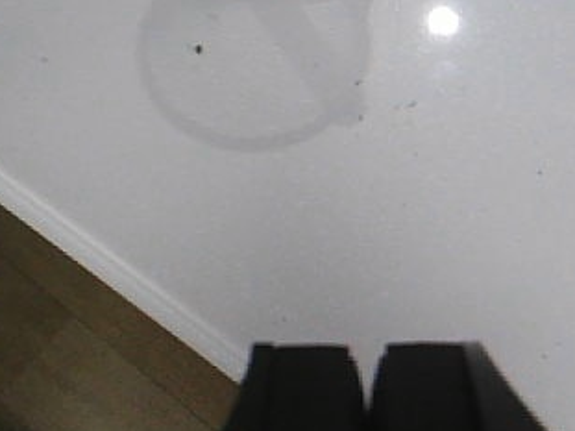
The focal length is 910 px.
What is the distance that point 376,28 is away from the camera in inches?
14.54

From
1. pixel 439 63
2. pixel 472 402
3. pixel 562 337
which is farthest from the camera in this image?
pixel 439 63

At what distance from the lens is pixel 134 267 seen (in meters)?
0.338

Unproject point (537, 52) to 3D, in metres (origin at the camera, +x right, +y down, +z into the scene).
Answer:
(0.102, -0.066, 0.363)

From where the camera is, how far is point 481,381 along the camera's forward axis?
0.103 meters

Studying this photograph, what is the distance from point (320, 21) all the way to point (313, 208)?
0.082 meters

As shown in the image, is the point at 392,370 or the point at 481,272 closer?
the point at 392,370

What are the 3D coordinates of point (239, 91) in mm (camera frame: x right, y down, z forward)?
(-19, -49, 361)

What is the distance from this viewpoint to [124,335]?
1.133m

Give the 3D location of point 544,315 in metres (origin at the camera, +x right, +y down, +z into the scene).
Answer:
(0.093, 0.036, 0.327)

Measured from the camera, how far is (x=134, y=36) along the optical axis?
1.218 feet

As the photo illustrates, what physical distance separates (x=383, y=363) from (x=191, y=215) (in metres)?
0.239

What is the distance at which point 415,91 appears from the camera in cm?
35.9

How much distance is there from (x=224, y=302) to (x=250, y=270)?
0.048 feet

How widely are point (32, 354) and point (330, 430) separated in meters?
1.089

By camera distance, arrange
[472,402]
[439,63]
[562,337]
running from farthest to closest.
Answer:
[439,63] → [562,337] → [472,402]

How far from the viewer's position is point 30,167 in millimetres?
353

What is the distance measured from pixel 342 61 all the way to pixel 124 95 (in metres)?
0.087

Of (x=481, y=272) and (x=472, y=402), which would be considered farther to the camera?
(x=481, y=272)

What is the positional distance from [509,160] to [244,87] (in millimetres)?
108

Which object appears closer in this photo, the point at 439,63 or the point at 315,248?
the point at 315,248

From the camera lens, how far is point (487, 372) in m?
0.105

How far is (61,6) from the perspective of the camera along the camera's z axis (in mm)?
377
